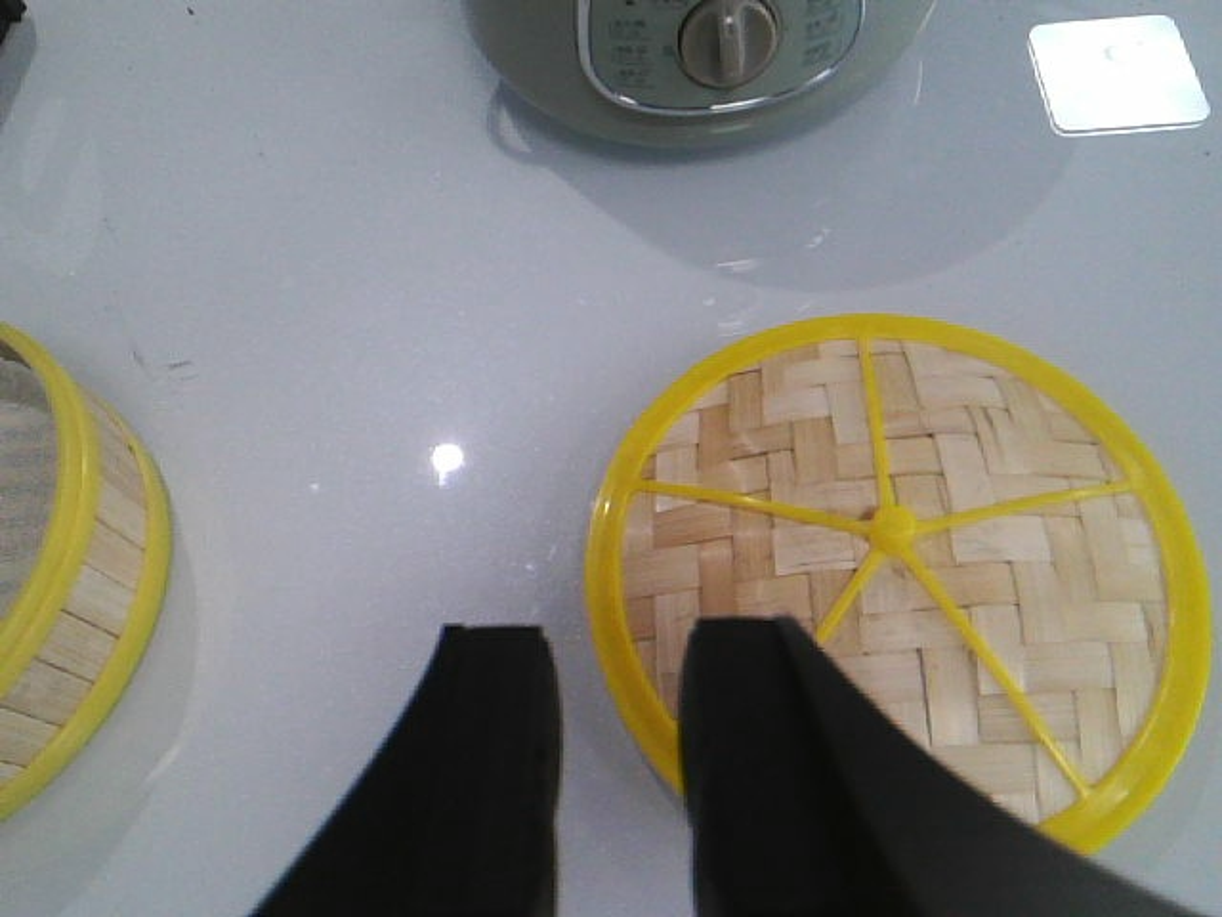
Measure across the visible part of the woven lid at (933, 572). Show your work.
True size ~ 21.5 cm
Edges: (597, 514), (1205, 619)
Size in the image = sqrt((1205 - 597)**2 + (619 - 514)**2) = 617 px
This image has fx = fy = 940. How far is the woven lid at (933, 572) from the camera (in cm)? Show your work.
Distance from the camera = focal length * true size / size in the image = 940 * 21.5 / 617 = 32.8 cm
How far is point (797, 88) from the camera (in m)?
0.419
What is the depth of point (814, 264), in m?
0.441
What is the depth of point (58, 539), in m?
0.330
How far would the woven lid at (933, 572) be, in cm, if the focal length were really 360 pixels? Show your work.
Distance from the camera = focal length * true size / size in the image = 360 * 21.5 / 617 = 12.5 cm
